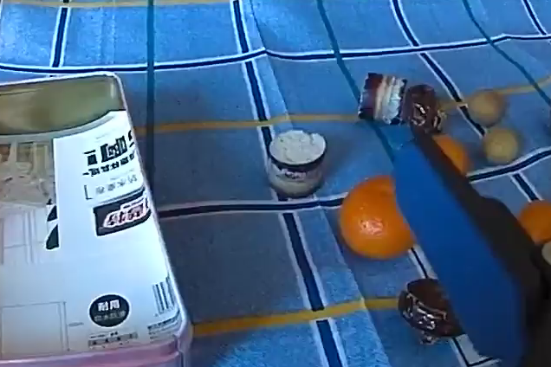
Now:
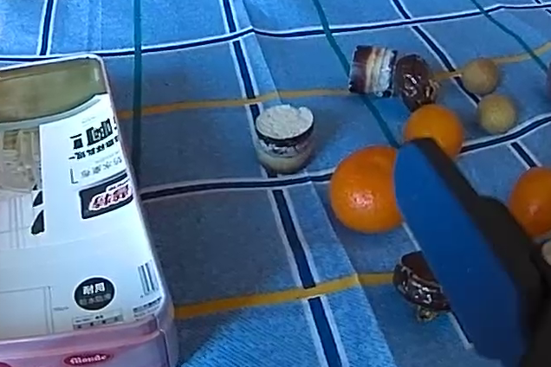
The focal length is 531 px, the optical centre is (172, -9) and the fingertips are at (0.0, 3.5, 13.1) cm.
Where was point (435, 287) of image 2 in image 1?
[439, 313]
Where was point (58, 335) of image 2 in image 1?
[79, 353]
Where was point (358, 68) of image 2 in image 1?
[368, 95]
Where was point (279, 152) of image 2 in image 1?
[291, 177]
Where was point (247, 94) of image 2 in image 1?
[258, 116]
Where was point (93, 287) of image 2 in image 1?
[108, 304]
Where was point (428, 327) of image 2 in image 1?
[429, 351]
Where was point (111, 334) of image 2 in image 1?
[132, 353]
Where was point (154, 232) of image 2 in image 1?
[171, 252]
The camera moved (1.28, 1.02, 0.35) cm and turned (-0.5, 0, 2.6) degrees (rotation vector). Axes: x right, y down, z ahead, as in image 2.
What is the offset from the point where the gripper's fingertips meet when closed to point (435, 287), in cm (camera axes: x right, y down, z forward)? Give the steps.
Match in image 1: (439, 313)
Lens distortion: too large to triangulate
Depth ≈ 16.8 cm
Right of the camera ≈ 10.5 cm
Down from the camera ≈ 11.8 cm
From the fingertips = (right, down, depth) − fingertips = (10.5, 11.8, 16.8) − (0.0, 3.5, 13.1) = (10.5, 8.3, 3.7) cm
Would closing now pinch that exact spot? no
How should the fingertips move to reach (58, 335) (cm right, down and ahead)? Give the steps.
Match in image 1: (79, 353)
Lens distortion: too large to triangulate
Depth ≈ 14.9 cm
Right of the camera ≈ -3.9 cm
Down from the camera ≈ 11.6 cm
From the fingertips = (right, down, depth) − fingertips = (-3.9, 11.6, 14.9) − (0.0, 3.5, 13.1) = (-3.9, 8.1, 1.8) cm
Would closing now pinch that exact spot? no
